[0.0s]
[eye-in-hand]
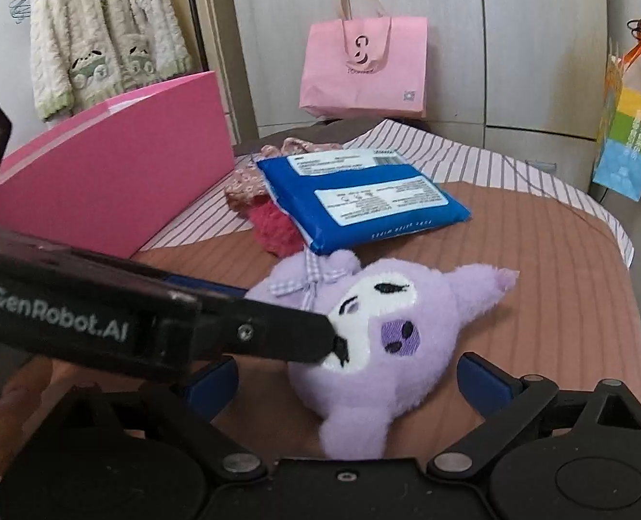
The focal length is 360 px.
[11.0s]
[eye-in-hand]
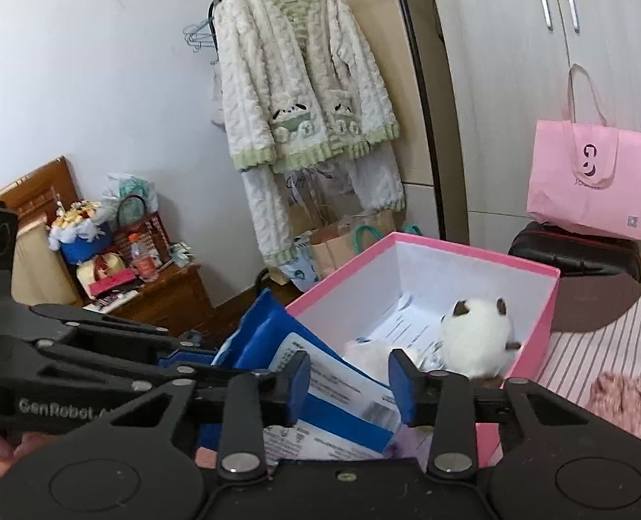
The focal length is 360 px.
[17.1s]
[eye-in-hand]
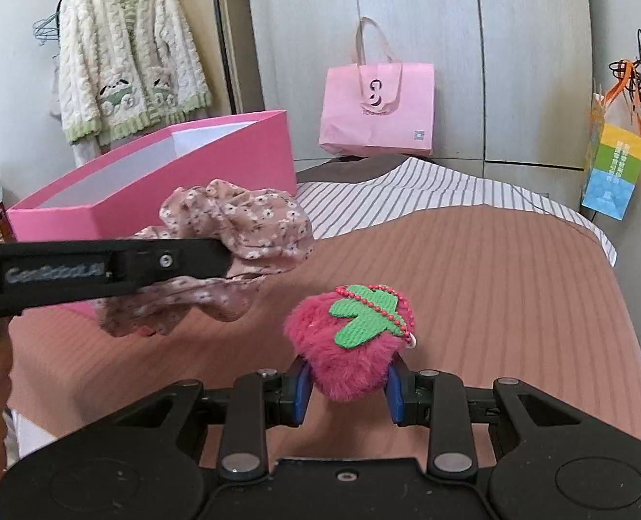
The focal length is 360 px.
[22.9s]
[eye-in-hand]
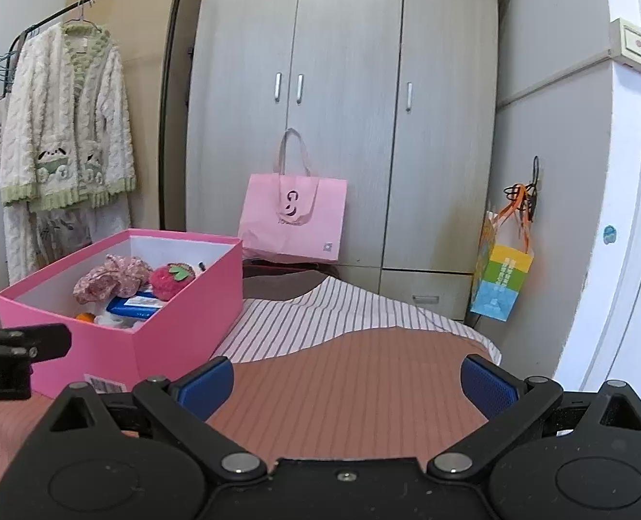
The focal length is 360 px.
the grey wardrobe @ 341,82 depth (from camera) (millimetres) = 1068
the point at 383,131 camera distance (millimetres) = 1108
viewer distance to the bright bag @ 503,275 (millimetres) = 779
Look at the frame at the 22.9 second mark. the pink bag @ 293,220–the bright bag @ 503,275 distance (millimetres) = 615
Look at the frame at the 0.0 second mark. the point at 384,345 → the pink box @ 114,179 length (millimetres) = 229
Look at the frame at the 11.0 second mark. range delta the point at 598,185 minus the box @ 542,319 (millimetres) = 392
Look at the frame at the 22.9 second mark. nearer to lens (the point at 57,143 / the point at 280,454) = point at 280,454
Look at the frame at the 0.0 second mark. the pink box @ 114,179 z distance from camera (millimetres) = 235
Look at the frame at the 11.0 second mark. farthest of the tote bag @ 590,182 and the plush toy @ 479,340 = tote bag
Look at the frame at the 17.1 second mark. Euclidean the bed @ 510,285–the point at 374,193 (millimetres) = 224
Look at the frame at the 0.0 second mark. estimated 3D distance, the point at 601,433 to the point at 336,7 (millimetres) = 1042
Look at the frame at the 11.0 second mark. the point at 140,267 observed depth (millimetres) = 1158
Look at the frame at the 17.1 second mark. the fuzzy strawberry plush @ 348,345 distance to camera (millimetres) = 123
